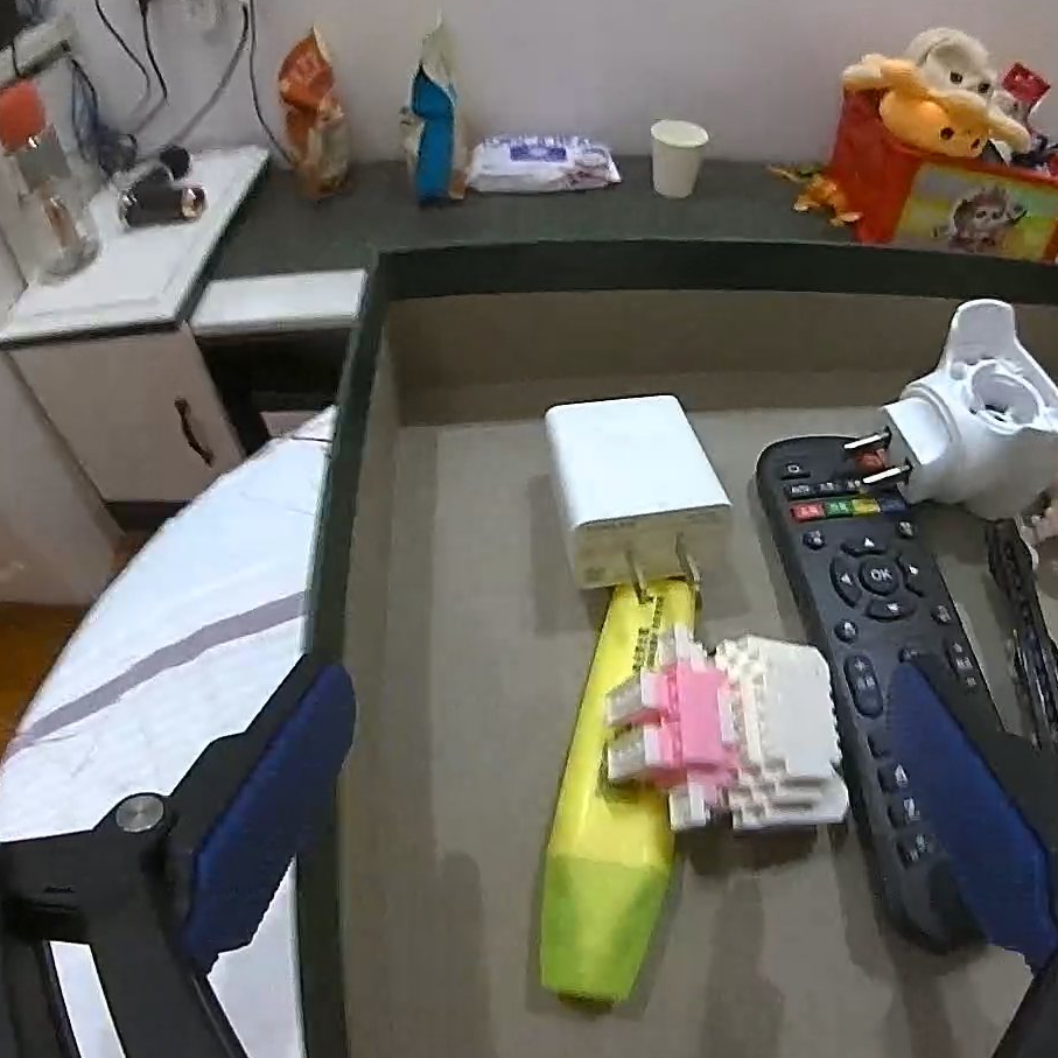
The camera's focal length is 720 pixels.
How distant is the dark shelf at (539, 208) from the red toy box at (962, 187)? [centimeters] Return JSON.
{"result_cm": 54.6}
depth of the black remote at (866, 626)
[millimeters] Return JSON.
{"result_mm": 172}
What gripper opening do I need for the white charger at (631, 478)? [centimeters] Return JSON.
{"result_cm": 4.0}
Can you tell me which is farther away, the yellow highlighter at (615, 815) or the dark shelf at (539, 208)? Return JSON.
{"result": "dark shelf"}
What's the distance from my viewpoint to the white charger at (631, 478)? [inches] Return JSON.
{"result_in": 7.1}
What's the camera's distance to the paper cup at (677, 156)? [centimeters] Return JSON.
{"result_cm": 86.8}
